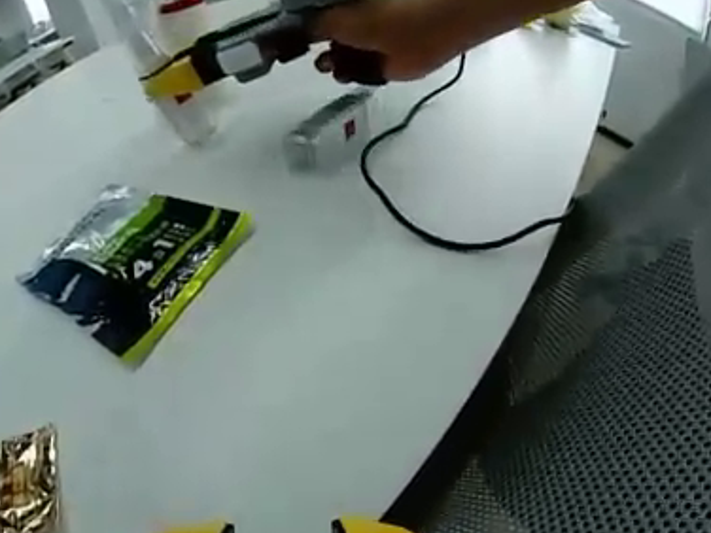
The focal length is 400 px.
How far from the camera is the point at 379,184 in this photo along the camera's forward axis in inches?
10.87

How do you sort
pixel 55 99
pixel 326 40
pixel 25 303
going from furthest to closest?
pixel 55 99 > pixel 326 40 > pixel 25 303

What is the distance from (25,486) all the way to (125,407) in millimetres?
76

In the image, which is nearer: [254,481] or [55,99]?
[254,481]

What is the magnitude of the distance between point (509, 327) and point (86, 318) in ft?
0.790

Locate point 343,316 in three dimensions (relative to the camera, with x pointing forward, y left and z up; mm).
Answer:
(200, 6, -25)

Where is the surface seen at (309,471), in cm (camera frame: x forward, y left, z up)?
(14.7, 1.7, -8.3)

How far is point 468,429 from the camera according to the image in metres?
0.165

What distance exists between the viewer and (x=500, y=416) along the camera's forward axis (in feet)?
0.556

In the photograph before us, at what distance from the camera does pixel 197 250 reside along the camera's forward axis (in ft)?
0.758

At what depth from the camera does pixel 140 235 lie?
24.4 cm

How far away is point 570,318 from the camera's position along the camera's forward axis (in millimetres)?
201

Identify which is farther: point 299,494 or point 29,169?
point 29,169

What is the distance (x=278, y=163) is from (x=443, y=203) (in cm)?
12.7

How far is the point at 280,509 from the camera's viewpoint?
0.136 metres

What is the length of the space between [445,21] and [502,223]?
0.500 ft

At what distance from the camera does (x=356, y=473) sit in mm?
147

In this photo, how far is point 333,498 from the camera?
140mm

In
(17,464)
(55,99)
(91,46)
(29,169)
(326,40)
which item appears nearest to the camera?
(17,464)

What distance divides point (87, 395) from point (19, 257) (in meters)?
0.178

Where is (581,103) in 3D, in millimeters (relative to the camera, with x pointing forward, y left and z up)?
(419, -292, 217)

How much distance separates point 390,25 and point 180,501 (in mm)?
315

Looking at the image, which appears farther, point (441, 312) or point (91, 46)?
point (91, 46)
